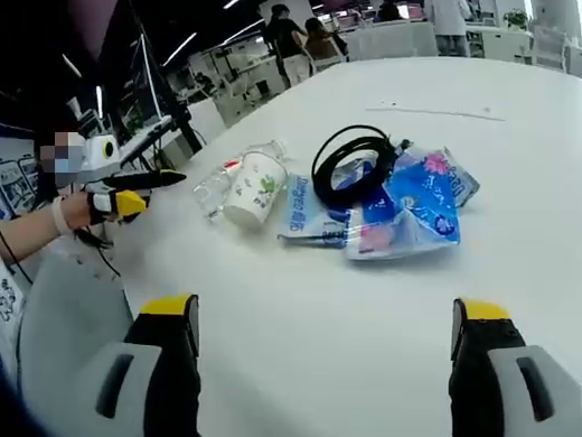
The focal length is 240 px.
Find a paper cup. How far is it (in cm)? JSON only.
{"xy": [261, 178], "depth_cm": 27.6}
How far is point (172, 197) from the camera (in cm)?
45.7
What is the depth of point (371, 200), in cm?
23.9
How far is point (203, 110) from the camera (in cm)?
181.3
